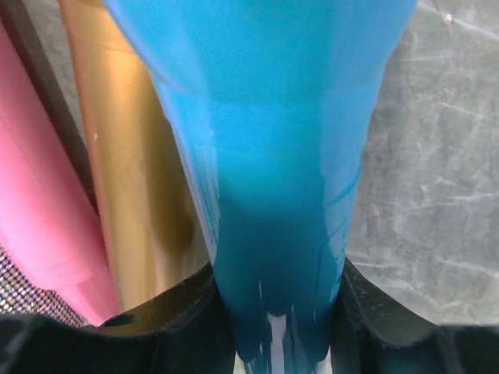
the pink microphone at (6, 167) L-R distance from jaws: 0.08 meters left.
